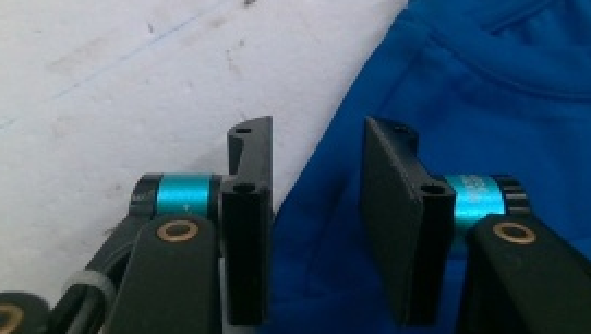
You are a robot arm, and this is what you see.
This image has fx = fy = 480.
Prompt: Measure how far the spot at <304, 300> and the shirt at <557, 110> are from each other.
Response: 0.094 metres

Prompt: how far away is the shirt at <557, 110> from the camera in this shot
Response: 0.135 metres

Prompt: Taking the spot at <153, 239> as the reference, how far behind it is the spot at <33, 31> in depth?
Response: 0.055 metres

